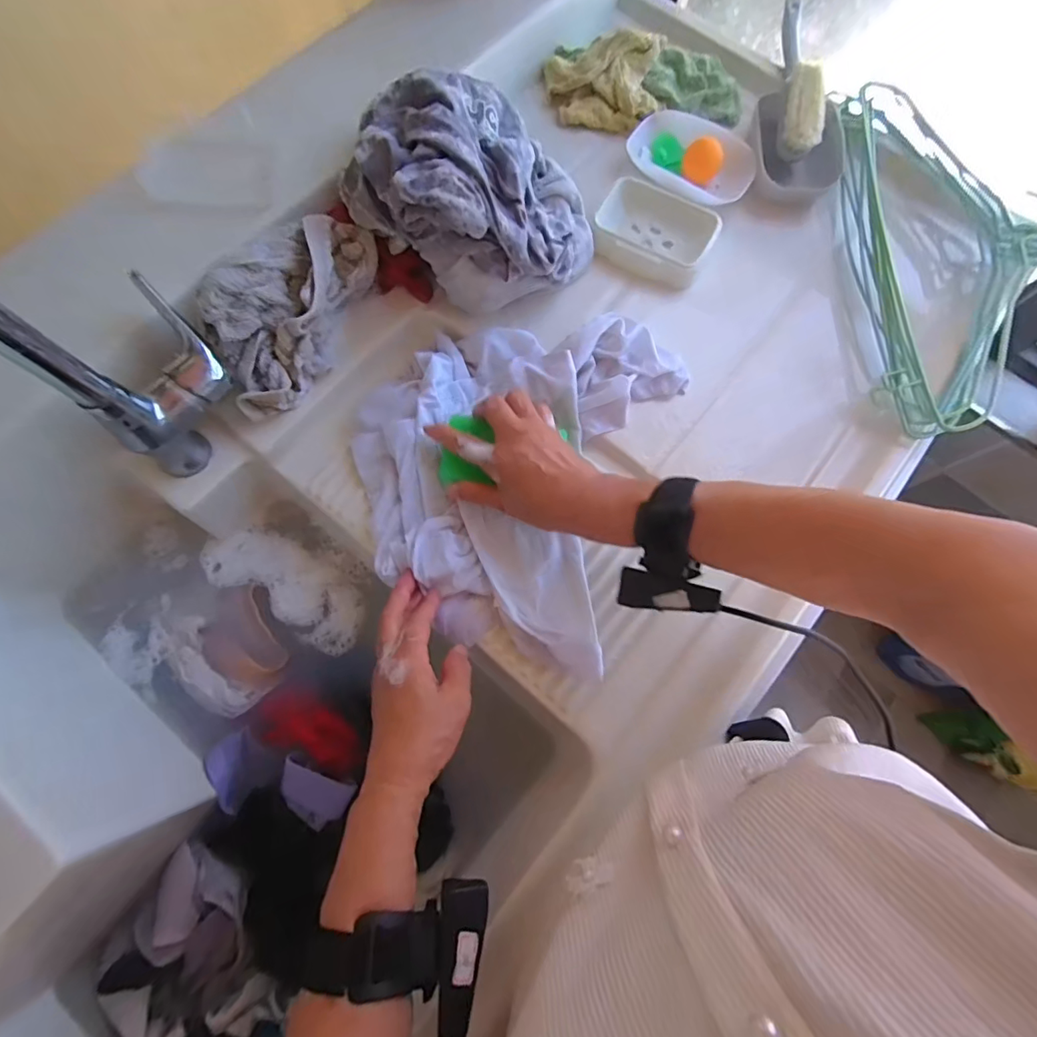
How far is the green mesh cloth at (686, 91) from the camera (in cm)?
55.7
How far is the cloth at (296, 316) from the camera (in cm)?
44.0
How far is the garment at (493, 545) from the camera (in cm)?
44.3
